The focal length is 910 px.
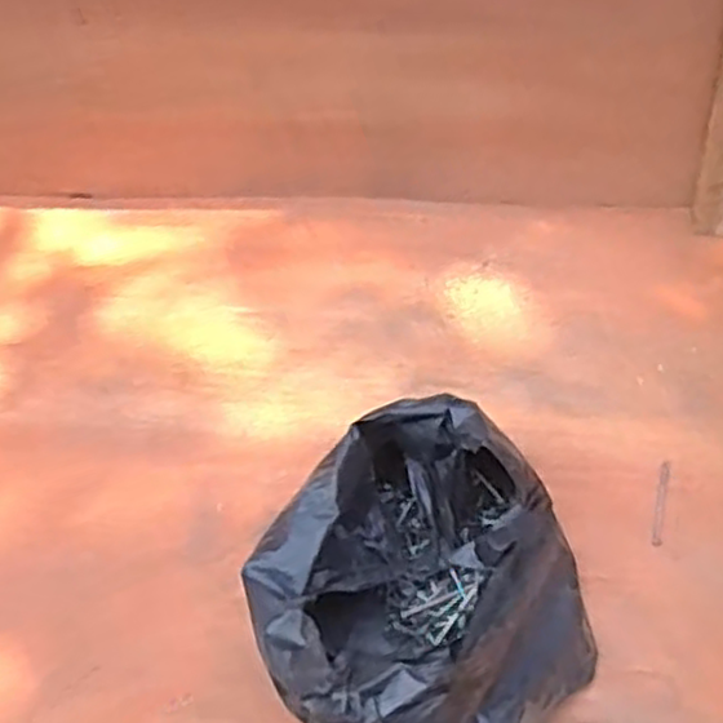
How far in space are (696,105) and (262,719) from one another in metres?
0.594

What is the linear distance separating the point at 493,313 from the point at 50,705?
1.509 ft

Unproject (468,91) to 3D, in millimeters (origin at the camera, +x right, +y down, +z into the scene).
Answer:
(94, -239, 786)

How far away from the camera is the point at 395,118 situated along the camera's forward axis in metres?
0.825

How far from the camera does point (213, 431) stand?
77.1 centimetres

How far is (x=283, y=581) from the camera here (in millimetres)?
566

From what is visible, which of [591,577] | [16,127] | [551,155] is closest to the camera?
[591,577]

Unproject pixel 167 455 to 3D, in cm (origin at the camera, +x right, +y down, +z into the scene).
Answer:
(-16.0, 7.7, 76.2)

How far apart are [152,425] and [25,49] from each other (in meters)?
0.366

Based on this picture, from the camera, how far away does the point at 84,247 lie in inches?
36.50

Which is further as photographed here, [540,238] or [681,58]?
[540,238]

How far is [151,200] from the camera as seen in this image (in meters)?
0.945

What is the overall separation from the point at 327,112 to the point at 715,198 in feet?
1.185

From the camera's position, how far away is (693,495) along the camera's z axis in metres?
0.676

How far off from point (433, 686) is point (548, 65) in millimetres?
513

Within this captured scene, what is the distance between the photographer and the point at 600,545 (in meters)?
0.668

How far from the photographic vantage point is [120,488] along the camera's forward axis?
2.458 ft

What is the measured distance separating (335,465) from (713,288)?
0.407 m

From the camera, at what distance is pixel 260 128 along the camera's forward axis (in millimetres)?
857

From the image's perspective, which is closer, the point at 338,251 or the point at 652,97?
the point at 652,97

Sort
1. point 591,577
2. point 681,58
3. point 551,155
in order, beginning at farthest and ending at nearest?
1. point 551,155
2. point 681,58
3. point 591,577

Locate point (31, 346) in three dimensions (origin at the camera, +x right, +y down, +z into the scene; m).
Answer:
(-0.303, -0.014, 0.851)

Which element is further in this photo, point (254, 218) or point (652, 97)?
point (254, 218)
